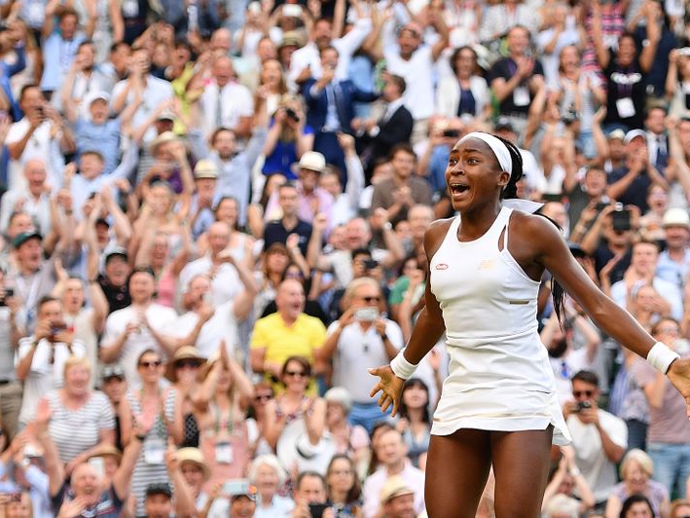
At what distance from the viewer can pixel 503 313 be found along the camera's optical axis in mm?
6031

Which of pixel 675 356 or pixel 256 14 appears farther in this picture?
pixel 256 14

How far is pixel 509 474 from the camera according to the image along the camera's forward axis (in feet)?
19.5

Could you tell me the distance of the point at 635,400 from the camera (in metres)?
11.5

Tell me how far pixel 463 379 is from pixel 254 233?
7.66 meters

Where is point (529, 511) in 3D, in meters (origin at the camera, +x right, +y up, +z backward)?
(0.68, -0.92, -5.92)

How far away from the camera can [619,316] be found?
5.91 metres

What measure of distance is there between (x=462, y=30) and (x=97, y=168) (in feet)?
15.2

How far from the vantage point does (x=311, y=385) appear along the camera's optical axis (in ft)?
37.6

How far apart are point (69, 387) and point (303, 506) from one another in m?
1.90

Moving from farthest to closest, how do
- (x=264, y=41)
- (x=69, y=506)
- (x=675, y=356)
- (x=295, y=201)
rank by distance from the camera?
(x=264, y=41), (x=295, y=201), (x=69, y=506), (x=675, y=356)

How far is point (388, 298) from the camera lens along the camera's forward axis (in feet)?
41.4

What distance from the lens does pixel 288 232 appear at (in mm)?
13277

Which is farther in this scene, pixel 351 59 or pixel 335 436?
pixel 351 59

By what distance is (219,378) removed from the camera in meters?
11.0

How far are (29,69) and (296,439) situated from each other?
23.0 ft

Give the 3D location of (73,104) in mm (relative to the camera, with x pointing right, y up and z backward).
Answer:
(-2527, 1436, -15091)

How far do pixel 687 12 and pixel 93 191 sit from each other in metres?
7.25

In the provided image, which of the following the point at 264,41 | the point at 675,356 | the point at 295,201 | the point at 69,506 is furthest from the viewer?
the point at 264,41

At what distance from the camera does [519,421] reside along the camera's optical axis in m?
5.99

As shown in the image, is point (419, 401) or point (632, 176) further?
point (632, 176)

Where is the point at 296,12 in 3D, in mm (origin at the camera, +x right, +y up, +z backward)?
(-505, 2560, -16801)

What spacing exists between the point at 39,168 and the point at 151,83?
2.51 m
